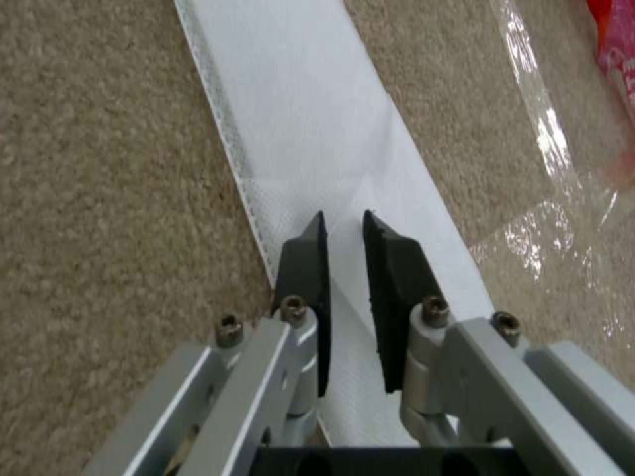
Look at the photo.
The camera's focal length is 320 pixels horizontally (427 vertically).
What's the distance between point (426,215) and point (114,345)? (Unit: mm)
142
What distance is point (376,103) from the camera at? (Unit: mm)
164
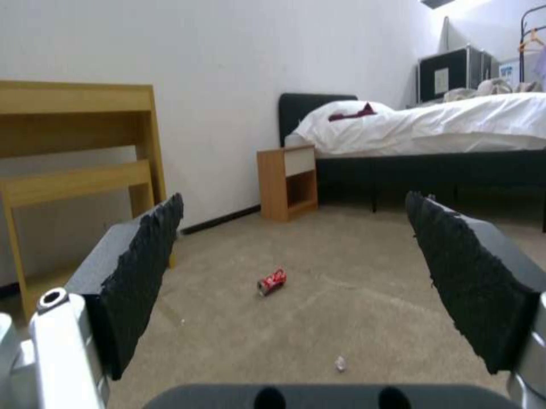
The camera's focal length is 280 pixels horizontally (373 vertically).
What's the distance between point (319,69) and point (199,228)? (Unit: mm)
2020
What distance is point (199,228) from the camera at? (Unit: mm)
2314
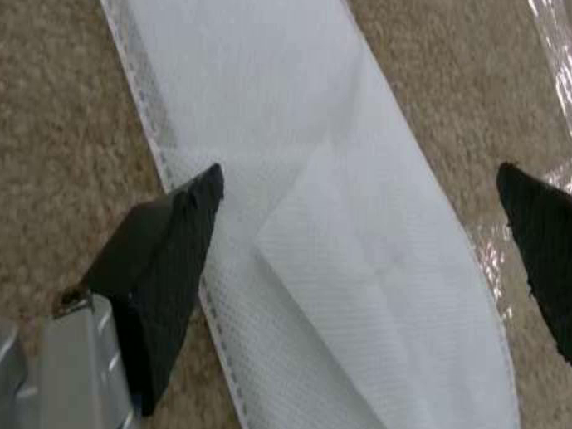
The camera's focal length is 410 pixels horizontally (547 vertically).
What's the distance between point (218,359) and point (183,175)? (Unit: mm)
47
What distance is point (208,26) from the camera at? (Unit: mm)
145
